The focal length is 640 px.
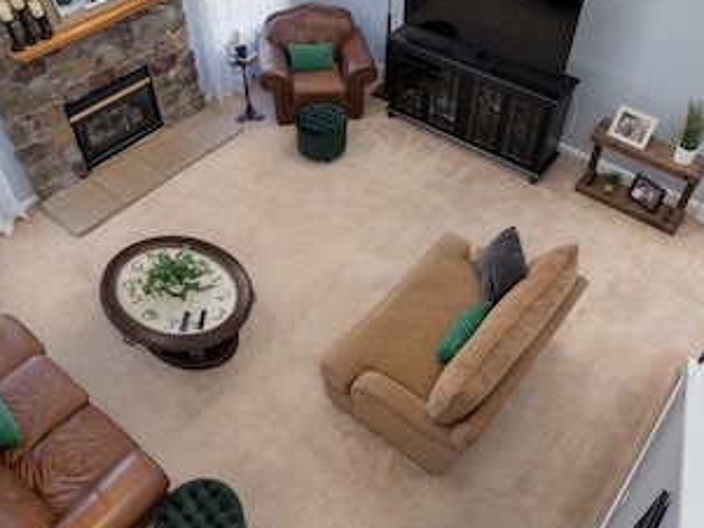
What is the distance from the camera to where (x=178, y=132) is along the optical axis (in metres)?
5.86

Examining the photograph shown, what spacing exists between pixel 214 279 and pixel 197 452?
107cm

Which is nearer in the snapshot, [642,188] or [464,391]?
[464,391]

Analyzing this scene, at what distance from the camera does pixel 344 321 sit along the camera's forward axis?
4.44 m

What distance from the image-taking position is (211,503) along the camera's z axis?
3250mm

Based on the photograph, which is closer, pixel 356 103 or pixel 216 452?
pixel 216 452

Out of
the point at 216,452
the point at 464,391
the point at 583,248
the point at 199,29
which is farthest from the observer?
the point at 199,29

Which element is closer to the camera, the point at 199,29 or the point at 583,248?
the point at 583,248

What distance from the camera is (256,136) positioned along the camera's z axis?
5.84 meters

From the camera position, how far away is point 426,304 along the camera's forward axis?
402 centimetres

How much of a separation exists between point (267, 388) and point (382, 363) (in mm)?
819

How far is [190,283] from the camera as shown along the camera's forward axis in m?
4.07

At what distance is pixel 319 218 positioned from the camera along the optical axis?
5117 mm

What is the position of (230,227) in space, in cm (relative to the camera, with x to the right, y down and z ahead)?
(-97, -30, 505)

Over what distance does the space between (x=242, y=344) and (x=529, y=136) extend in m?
2.87

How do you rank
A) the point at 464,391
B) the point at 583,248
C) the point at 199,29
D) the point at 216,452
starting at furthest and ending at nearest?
the point at 199,29 > the point at 583,248 > the point at 216,452 > the point at 464,391

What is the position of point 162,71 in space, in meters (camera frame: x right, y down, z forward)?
(-1.70, -1.74, 5.62)

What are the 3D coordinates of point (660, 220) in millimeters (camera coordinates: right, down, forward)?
(2414, -350, 4967)

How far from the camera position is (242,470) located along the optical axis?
3.73m

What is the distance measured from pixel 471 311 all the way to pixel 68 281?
2963mm

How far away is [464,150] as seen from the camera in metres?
5.69

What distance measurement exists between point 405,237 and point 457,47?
5.76 ft

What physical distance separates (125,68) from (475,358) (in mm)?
3942
